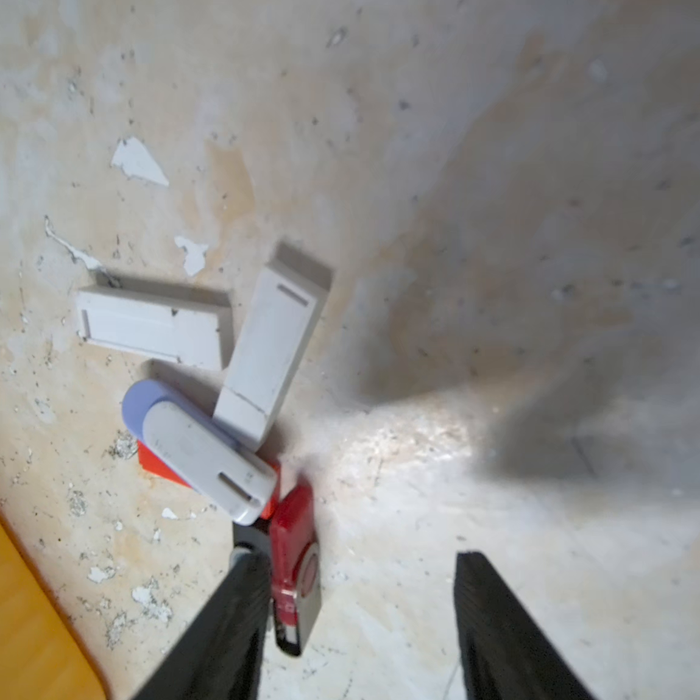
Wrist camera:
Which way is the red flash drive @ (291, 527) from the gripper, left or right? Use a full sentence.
Relative to the gripper, the red flash drive @ (291, 527) is on the left.
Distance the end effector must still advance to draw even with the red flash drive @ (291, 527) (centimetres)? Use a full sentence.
Moving straight along its axis, the tool tip reaches the level of the red flash drive @ (291, 527) after 2.6 centimetres.
